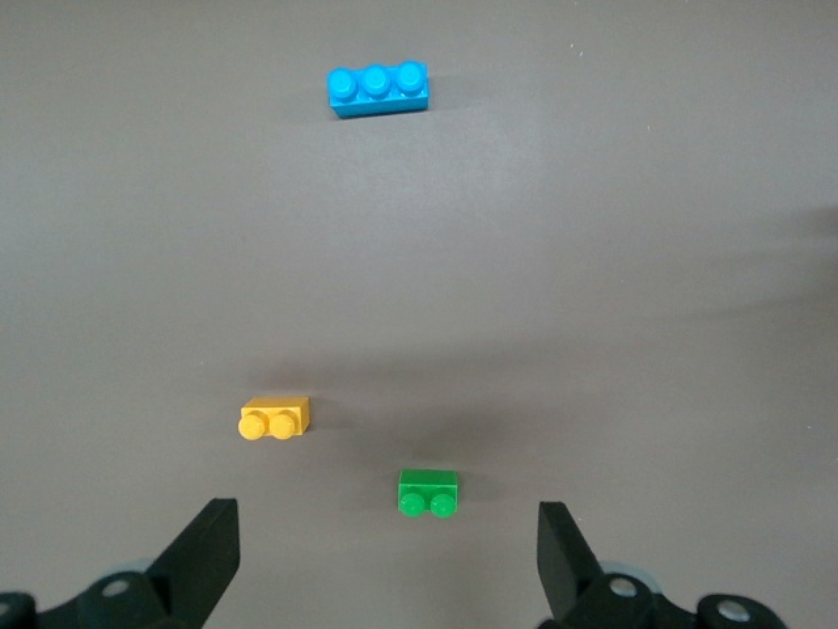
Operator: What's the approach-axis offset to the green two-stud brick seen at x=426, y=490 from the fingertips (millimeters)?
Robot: 358 millimeters
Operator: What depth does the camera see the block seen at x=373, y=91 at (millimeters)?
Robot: 469 millimeters
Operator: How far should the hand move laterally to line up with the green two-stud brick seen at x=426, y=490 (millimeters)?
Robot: 13 millimeters right
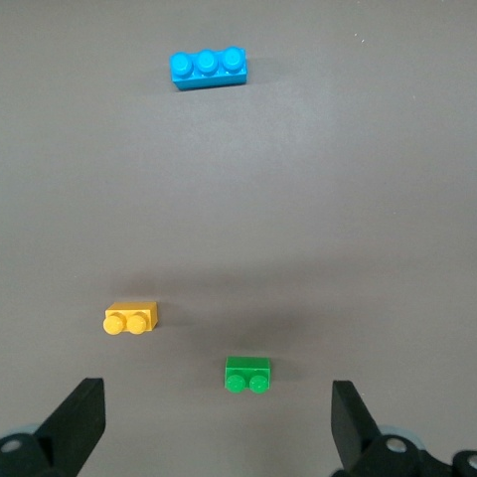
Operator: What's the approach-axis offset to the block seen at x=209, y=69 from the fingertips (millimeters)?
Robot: 327 millimeters
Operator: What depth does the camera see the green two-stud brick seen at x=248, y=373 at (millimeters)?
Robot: 534 millimeters
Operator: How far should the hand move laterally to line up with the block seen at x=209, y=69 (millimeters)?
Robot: 34 millimeters left
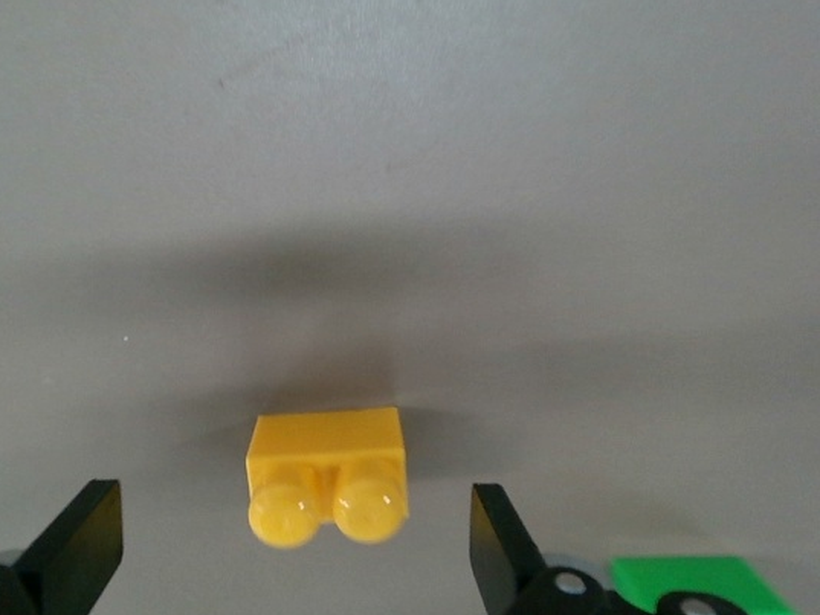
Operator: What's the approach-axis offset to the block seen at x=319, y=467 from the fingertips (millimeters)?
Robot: 62 millimeters
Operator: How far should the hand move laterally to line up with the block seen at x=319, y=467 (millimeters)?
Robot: 4 millimeters right
